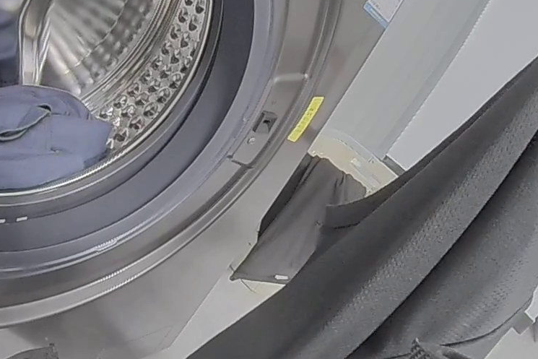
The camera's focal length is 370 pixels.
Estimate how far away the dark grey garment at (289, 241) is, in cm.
69.1
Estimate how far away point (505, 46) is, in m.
1.867
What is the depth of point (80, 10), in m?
0.468
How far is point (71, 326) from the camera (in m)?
0.364
